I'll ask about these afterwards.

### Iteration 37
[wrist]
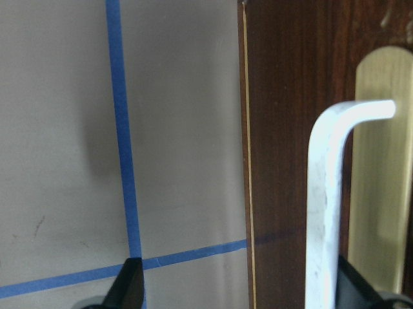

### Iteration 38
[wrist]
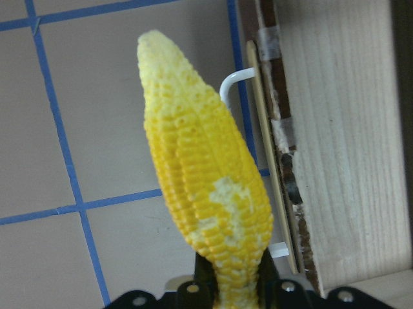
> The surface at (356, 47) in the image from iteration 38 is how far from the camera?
26.7 centimeters or so.
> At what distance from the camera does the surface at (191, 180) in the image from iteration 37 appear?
It's roughly 26.9 centimeters from the lens.
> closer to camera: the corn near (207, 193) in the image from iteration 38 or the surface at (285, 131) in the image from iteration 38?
The corn near (207, 193) in the image from iteration 38 is in front.
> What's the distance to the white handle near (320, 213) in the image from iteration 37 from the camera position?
Looks like 12.3 centimeters.
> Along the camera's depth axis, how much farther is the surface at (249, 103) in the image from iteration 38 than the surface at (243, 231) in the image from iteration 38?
Around 27.7 centimeters deeper.
